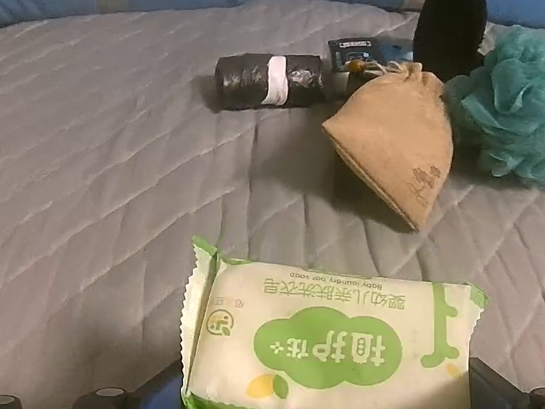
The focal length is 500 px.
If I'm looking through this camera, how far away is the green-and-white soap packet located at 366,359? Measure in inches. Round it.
~5 in
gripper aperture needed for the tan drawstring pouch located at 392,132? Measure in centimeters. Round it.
~9 cm
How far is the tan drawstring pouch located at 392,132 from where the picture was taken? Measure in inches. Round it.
~12 in
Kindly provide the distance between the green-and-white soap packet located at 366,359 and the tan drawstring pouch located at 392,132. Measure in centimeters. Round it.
~21 cm
